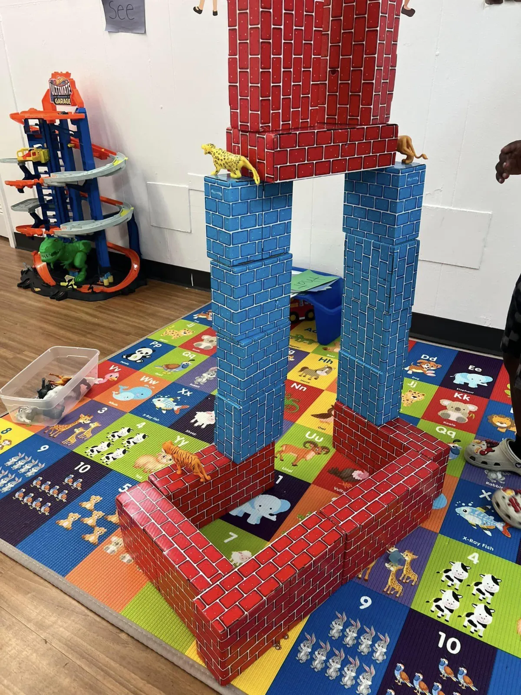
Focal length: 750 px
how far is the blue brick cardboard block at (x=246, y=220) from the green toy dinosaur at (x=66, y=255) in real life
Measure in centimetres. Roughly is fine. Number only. 201
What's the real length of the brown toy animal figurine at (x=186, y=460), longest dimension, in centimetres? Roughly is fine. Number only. 12
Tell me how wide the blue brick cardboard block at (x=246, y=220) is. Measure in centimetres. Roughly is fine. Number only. 15
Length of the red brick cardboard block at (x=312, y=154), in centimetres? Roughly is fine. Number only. 31
